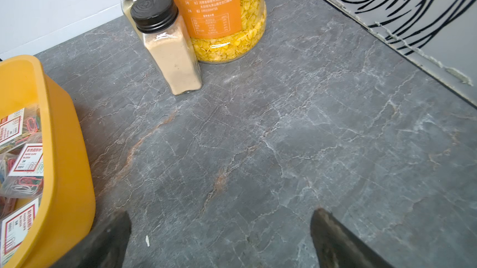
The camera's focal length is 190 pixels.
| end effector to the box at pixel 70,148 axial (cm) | 8.9 |
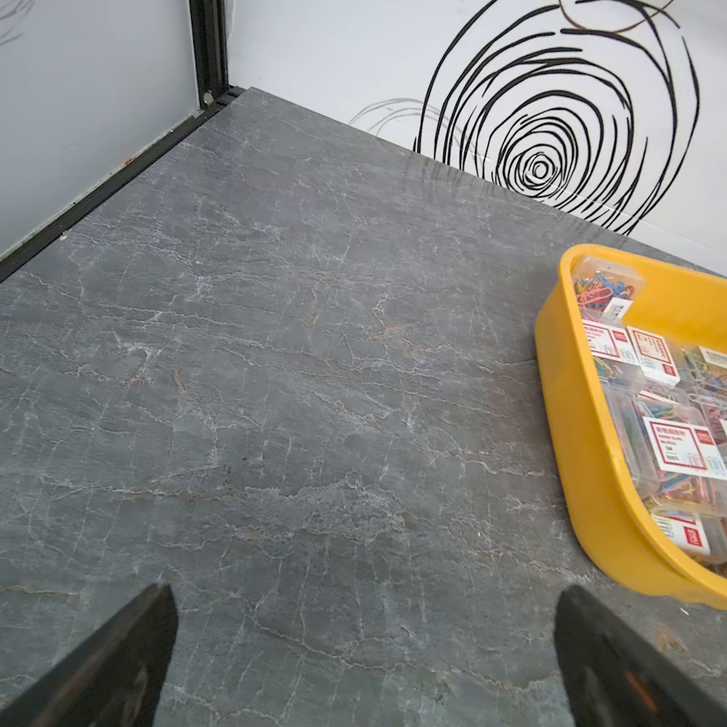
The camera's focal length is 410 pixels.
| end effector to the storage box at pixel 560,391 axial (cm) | 18.4 |
